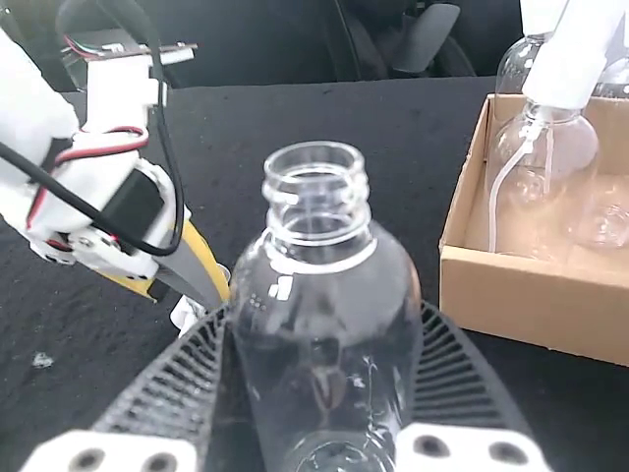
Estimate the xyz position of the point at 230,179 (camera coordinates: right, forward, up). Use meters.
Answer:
(-0.060, 0.343, 0.040)

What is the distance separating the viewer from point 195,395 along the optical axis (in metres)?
0.089

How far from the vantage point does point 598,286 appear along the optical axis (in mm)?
166

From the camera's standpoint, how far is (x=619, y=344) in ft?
0.604

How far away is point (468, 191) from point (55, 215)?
0.635 feet

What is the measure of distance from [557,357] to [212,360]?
0.173 metres

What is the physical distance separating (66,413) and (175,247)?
11.5 centimetres

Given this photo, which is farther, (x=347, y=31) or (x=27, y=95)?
(x=347, y=31)

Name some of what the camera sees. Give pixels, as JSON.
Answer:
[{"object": "bottle", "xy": [319, 296]}]

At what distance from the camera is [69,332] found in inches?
10.57

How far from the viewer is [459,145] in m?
0.318

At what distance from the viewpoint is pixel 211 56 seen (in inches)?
28.20

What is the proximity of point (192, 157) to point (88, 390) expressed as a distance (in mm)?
201

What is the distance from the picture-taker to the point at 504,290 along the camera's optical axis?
188 mm

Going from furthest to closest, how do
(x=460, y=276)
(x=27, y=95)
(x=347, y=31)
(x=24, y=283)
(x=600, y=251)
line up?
(x=347, y=31) > (x=24, y=283) > (x=600, y=251) > (x=460, y=276) > (x=27, y=95)

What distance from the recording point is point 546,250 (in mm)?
247

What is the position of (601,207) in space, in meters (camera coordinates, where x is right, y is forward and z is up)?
(0.172, 0.263, 0.014)
